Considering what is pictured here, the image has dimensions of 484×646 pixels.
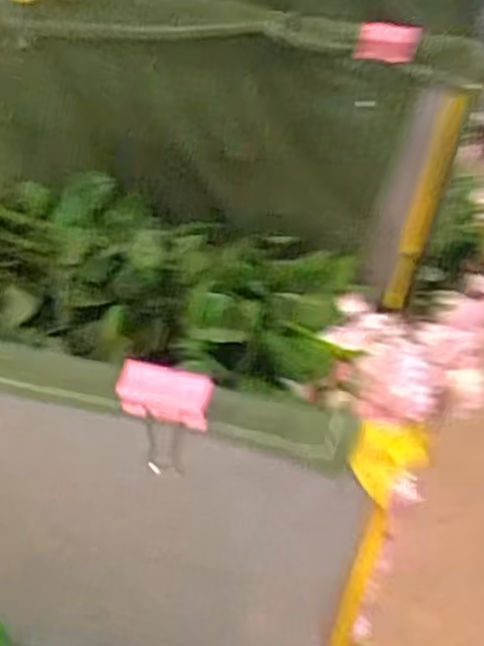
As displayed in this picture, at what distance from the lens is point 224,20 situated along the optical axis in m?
0.579

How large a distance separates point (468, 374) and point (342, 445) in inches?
22.32

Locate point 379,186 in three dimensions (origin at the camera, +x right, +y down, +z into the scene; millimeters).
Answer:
(112, -112, 652)

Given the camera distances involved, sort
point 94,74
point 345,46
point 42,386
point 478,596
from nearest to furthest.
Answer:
point 42,386 → point 345,46 → point 94,74 → point 478,596

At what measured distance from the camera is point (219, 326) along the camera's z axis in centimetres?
56.9

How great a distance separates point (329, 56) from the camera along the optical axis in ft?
1.914

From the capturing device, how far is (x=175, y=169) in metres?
0.662

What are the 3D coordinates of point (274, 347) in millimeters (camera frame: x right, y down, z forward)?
(23, 19, 562)

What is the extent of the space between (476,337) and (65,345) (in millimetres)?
428

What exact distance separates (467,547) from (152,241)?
46.46 inches

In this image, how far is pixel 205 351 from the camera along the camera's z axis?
0.560m

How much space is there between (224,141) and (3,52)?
20.0 cm

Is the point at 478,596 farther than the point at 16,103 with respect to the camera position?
Yes

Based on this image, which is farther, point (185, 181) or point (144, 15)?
point (185, 181)

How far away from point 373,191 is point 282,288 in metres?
0.133

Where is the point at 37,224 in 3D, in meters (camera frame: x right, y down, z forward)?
(-0.182, -0.087, 0.672)

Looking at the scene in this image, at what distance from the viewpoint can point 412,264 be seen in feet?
2.284

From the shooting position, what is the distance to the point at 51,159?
0.699 m

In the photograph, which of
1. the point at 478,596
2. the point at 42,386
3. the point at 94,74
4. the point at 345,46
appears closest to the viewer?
the point at 42,386

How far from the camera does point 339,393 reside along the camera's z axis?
0.549 m

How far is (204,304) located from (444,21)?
0.669 m

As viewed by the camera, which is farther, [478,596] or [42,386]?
[478,596]

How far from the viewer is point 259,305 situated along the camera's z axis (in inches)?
22.38
